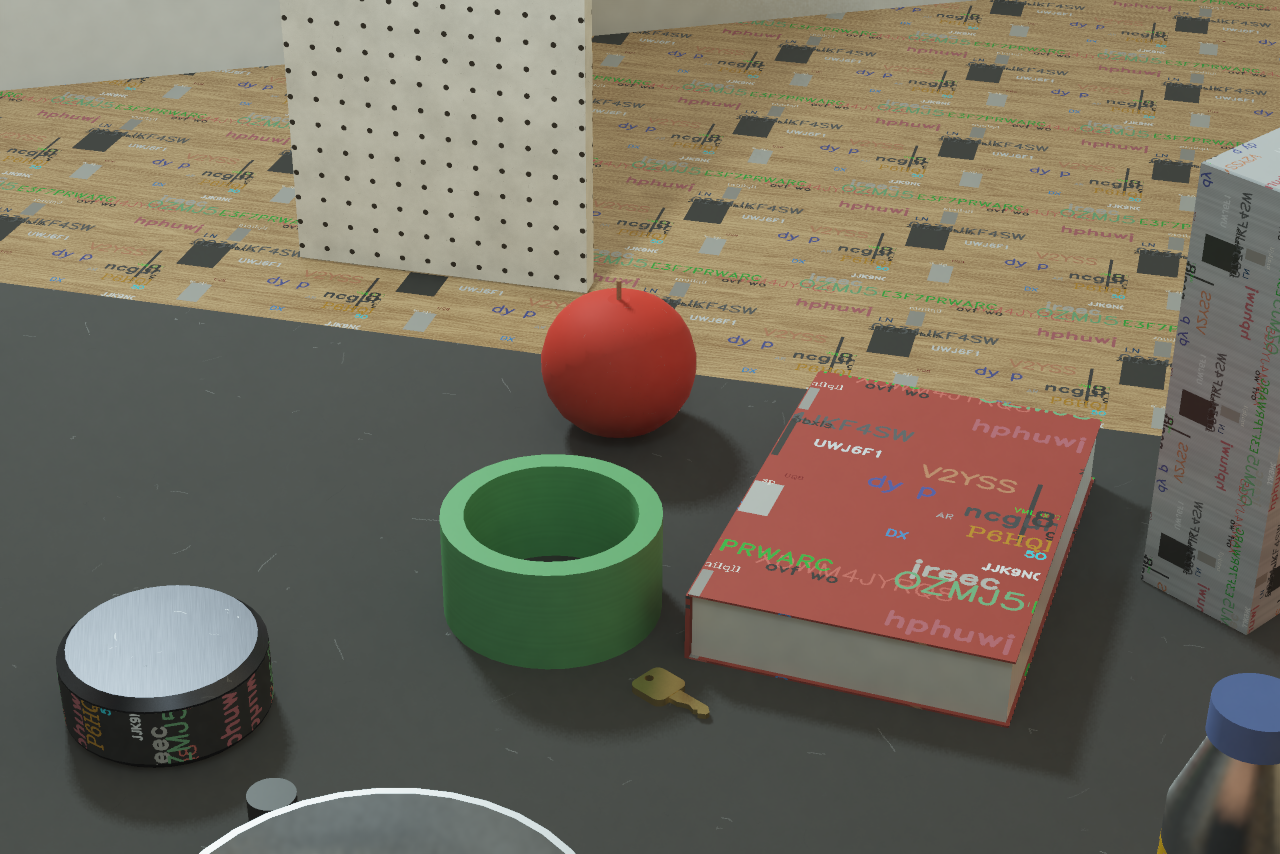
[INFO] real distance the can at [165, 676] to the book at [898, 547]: 315 mm
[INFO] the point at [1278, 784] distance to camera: 698 mm
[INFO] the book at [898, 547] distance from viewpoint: 971 mm
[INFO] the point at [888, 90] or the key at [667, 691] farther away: The point at [888, 90]
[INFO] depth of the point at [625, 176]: 3558 mm
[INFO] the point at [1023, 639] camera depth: 913 mm
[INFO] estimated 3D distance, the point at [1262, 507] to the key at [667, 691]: 262 mm
